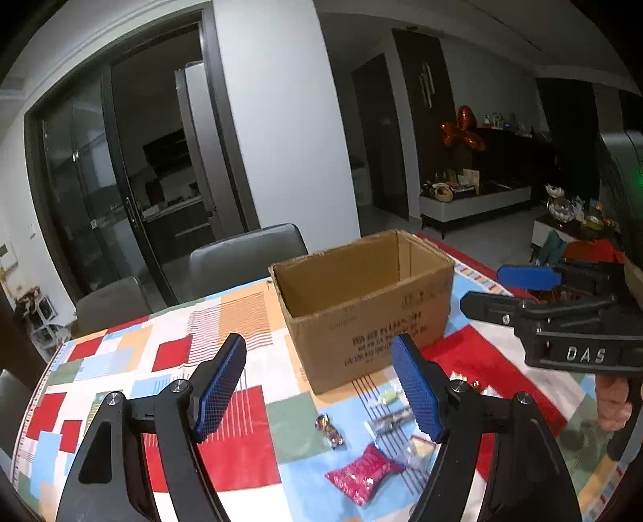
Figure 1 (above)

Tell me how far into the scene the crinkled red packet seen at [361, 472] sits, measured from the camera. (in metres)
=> About 0.19 m
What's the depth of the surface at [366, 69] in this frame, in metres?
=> About 2.28 m
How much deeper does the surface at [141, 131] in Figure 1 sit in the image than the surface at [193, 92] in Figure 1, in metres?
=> About 1.25 m
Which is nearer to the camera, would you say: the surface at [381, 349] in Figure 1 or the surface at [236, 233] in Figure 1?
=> The surface at [381, 349] in Figure 1
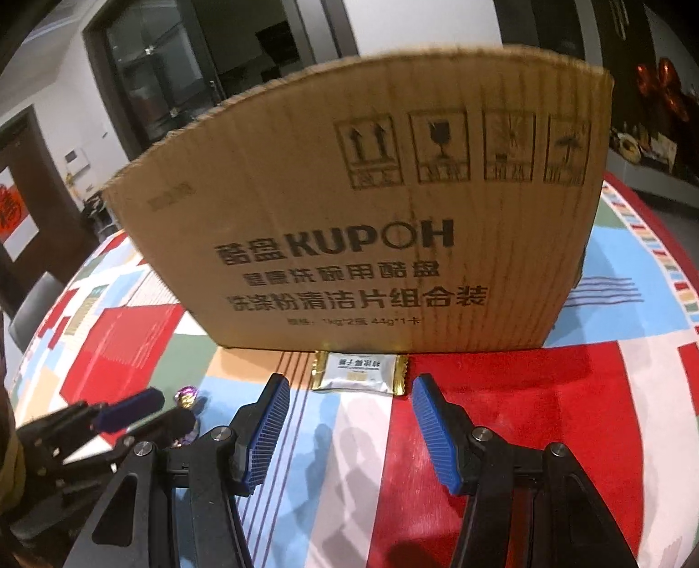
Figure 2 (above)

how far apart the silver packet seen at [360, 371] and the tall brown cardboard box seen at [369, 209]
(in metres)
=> About 0.10 m
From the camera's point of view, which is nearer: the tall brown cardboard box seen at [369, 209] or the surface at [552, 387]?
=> The tall brown cardboard box seen at [369, 209]
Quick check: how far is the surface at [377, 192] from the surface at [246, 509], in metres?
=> About 0.17 m
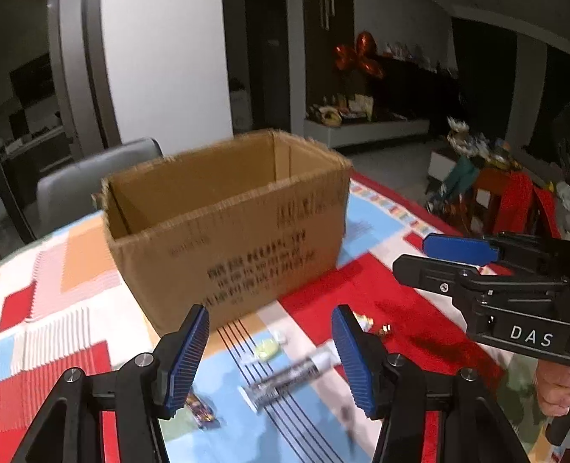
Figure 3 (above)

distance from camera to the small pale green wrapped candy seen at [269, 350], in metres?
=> About 0.24 m
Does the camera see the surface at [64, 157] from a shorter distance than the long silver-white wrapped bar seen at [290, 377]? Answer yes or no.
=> No
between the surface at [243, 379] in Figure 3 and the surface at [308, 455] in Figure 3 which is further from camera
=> The surface at [243, 379] in Figure 3
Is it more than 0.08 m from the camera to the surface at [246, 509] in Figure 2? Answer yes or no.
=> Yes
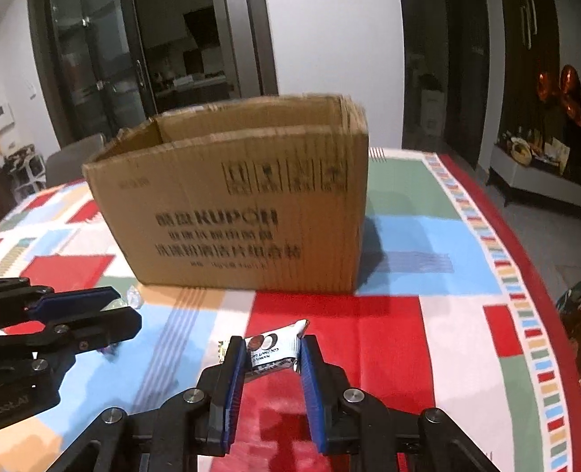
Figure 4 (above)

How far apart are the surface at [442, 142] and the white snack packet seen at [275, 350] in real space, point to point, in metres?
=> About 3.46 m
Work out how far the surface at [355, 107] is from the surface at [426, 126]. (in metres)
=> About 3.34 m
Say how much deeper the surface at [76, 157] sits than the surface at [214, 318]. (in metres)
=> About 0.45 m
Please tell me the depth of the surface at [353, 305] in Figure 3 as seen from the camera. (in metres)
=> About 0.29 m
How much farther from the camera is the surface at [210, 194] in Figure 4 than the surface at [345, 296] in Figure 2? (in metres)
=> 0.06 m
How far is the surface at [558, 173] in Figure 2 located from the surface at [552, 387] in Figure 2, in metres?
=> About 0.12 m
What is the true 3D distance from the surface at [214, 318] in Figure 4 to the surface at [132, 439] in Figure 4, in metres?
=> About 0.18 m
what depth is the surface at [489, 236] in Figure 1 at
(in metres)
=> About 2.12 m
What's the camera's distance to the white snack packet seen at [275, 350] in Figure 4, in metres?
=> About 0.11 m
